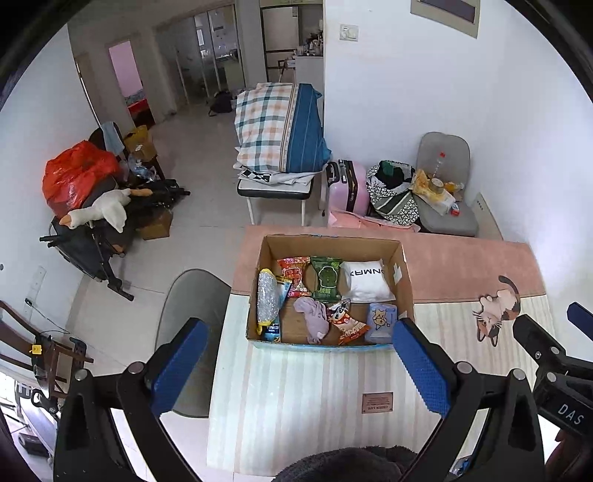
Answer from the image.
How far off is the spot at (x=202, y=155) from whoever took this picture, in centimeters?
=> Maybe 227.2cm.
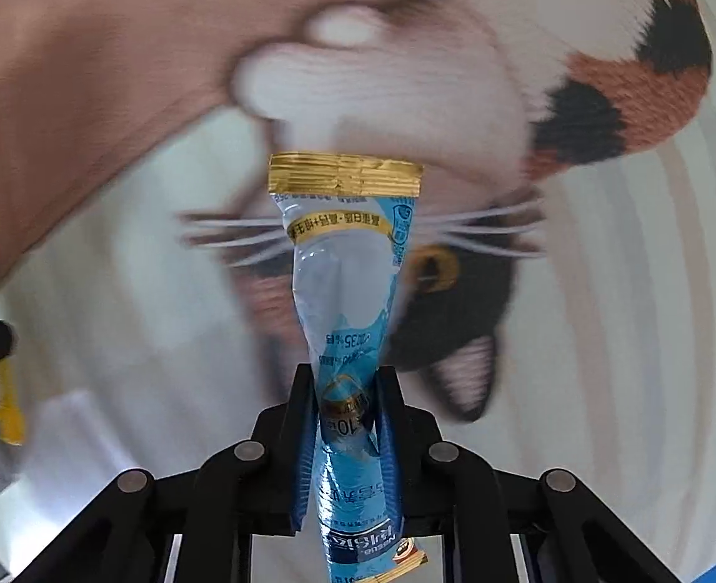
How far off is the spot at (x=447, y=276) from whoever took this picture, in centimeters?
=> Maybe 14.9cm.
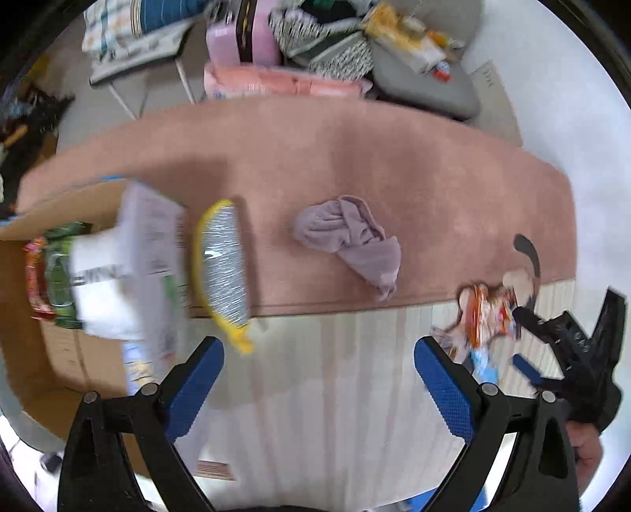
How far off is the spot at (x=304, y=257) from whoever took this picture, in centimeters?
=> Maybe 22.3cm.
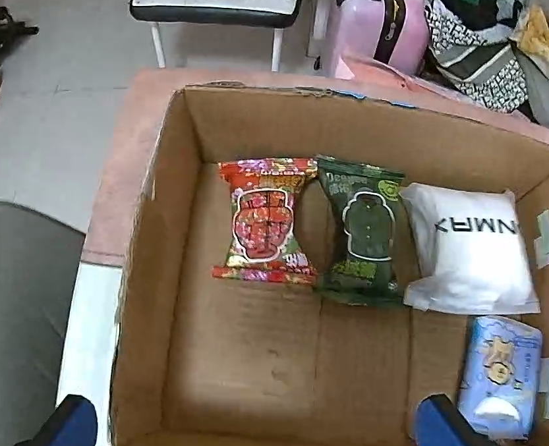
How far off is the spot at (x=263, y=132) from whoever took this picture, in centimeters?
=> Maybe 32.4cm.
